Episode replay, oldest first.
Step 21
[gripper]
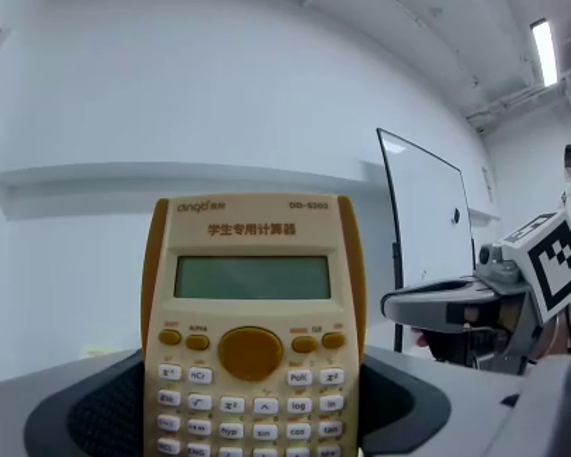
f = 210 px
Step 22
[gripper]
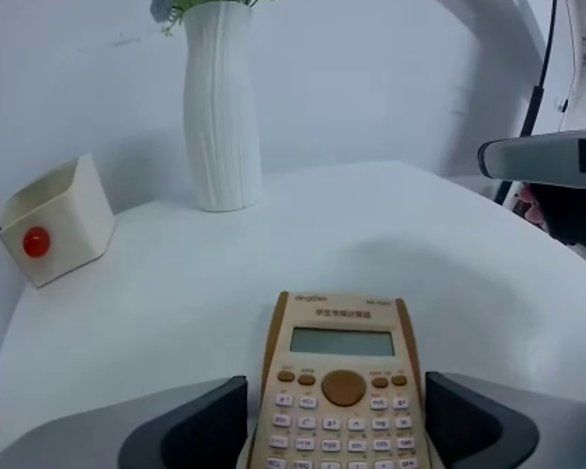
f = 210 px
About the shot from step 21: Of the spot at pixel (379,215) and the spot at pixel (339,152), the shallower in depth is the spot at pixel (339,152).
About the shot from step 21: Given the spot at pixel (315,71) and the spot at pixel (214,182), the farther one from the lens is the spot at pixel (315,71).
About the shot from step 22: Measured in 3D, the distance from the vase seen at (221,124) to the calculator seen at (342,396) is 26.9 cm.
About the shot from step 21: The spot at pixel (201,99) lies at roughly 74.1 cm from the camera.
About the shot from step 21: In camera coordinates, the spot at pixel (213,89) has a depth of 77.3 cm.
